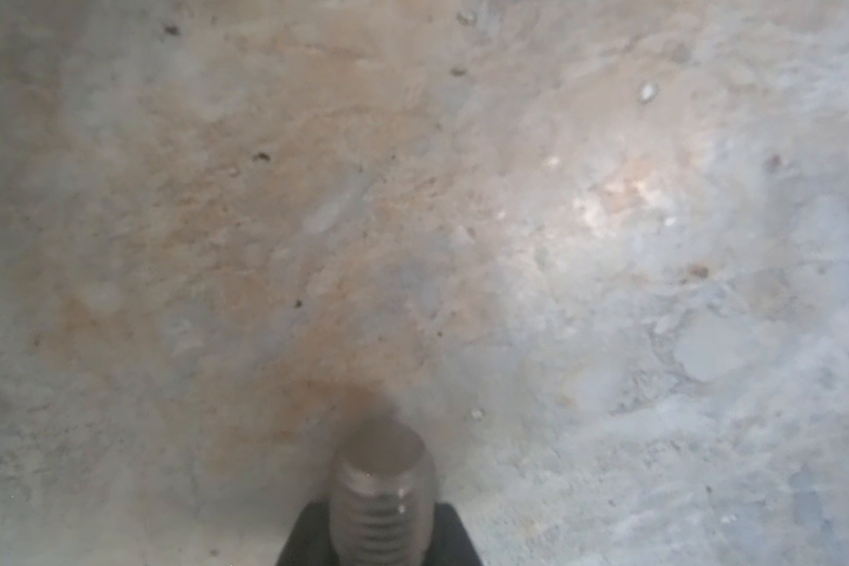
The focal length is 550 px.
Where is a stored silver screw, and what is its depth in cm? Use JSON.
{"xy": [386, 480], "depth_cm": 8.4}
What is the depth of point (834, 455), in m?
0.099
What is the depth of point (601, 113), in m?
0.075
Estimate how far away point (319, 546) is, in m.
0.080
